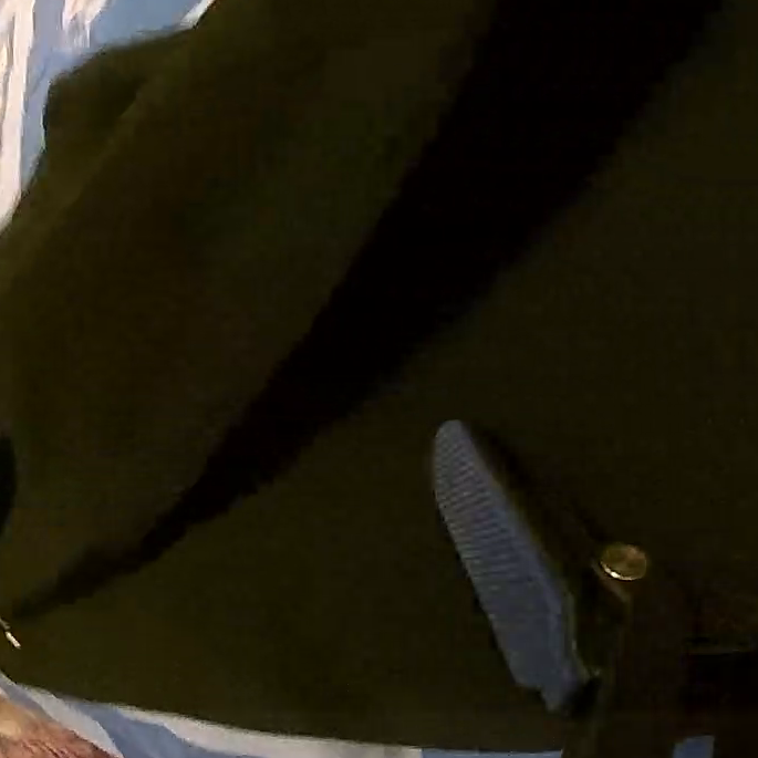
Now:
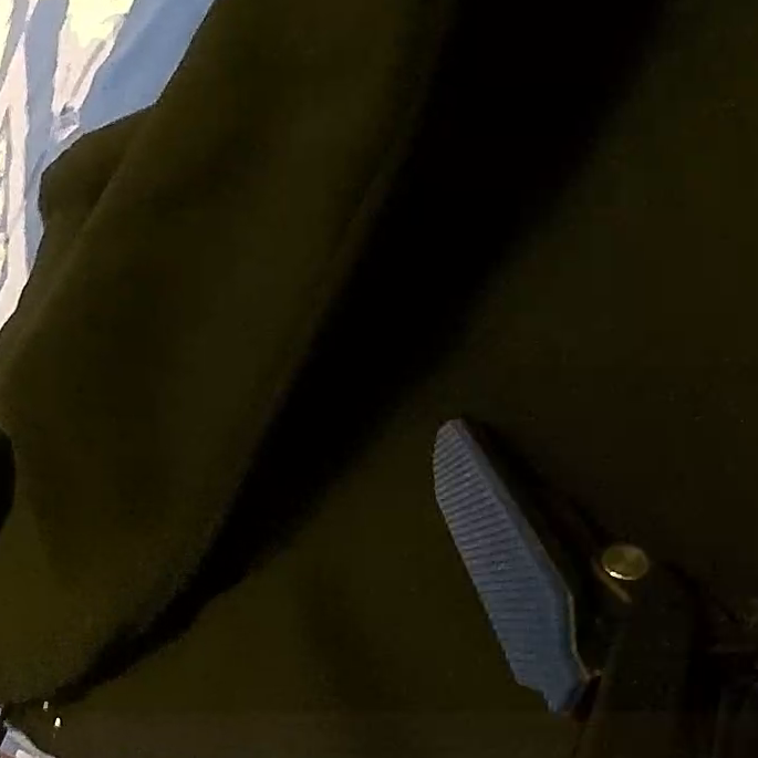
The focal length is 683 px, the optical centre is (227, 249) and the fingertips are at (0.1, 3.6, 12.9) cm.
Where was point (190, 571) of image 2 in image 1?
[164, 513]
